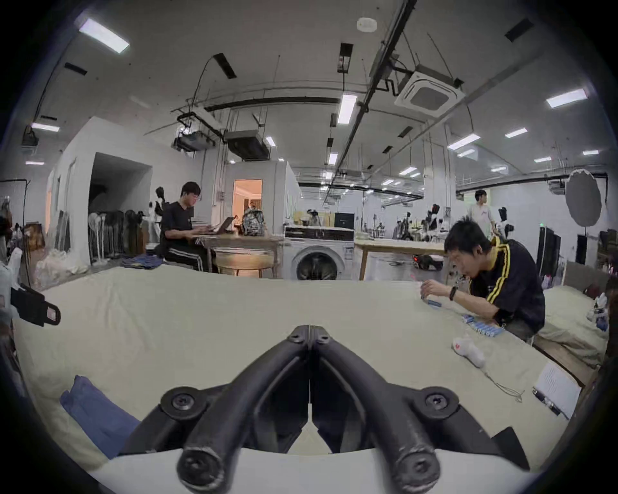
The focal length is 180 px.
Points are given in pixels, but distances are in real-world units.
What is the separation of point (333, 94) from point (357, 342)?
226.98 inches

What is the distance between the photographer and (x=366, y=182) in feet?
27.500

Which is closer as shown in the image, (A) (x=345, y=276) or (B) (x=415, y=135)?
(A) (x=345, y=276)

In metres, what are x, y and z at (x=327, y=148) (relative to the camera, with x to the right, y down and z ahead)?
(0.931, -4.868, 8.188)

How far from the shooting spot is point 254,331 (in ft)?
1.623

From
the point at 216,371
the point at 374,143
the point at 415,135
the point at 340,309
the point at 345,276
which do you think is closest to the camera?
the point at 216,371

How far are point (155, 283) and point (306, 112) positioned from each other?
7.374 metres

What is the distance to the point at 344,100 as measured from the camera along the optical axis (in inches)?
112.76

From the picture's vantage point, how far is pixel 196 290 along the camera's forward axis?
721 millimetres

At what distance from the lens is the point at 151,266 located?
2.775 feet

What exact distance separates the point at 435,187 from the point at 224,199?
7.733 metres

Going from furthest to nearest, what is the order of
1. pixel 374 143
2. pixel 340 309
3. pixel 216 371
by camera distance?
1. pixel 374 143
2. pixel 340 309
3. pixel 216 371

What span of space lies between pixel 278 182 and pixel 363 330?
6405 mm

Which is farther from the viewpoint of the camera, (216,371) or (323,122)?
(323,122)

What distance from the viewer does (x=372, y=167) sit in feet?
27.086

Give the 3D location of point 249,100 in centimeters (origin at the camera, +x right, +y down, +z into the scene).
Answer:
(-136.0, -337.4, 319.0)

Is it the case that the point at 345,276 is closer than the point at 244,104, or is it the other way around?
the point at 345,276

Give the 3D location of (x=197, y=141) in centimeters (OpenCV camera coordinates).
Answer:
(-350.8, -332.3, 441.8)

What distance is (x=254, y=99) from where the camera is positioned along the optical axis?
10.435 feet

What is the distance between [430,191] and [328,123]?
4.947m

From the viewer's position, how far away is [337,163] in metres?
7.613

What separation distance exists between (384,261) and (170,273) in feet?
16.017

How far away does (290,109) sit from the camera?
5.530 metres
